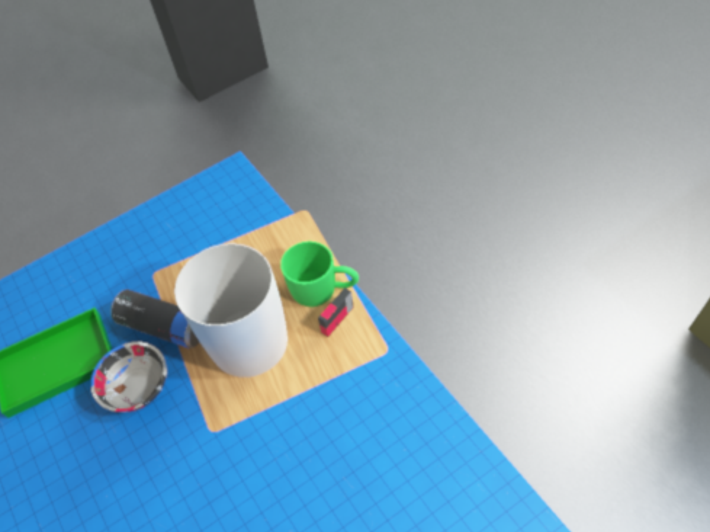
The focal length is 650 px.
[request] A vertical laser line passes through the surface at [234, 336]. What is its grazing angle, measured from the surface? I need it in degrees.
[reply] 1
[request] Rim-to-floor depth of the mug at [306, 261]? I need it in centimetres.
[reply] 6.6
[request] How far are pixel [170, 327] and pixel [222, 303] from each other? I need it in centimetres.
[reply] 8.2
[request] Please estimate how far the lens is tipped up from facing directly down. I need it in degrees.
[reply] 36
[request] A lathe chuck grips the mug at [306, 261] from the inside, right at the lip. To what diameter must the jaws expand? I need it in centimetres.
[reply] 7.0
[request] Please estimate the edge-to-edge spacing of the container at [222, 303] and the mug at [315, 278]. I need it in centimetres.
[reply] 2.8
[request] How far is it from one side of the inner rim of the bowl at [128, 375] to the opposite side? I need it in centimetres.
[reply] 9.6
